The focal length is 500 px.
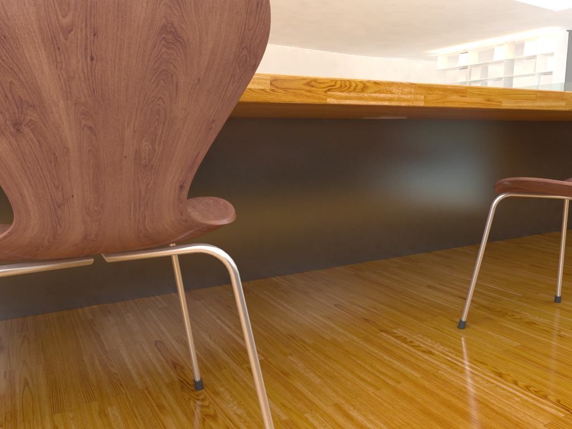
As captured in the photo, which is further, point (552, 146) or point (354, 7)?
point (354, 7)

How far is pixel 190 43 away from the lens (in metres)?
0.53

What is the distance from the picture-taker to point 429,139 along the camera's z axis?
204 centimetres

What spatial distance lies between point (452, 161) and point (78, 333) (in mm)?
1593

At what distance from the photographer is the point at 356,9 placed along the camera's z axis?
26.7 ft

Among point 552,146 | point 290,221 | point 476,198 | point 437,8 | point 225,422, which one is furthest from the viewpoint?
point 437,8

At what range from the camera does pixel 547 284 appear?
1.66 meters

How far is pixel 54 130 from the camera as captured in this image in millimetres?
495

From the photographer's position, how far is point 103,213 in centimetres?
54

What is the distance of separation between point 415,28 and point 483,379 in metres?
9.07

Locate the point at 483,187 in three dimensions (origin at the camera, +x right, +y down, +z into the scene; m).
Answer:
(0.89, -0.12, 2.23)

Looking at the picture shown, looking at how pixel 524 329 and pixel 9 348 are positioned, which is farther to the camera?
pixel 524 329

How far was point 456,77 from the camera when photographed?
1344 cm

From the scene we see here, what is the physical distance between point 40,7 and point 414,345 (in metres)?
1.04

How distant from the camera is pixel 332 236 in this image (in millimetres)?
1865

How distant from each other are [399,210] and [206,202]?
53.3 inches

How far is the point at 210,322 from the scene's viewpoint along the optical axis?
134cm

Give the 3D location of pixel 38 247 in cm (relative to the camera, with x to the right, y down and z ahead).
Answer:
(-26, 4, 53)

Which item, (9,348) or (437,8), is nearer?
(9,348)

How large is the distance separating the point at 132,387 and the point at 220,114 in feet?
2.19

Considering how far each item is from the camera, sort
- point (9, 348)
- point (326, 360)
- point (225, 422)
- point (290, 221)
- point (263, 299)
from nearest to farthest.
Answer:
point (225, 422) → point (326, 360) → point (9, 348) → point (263, 299) → point (290, 221)

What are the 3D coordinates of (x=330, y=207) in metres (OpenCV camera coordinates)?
(0.17, -0.03, 1.85)

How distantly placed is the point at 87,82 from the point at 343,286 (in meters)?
1.28
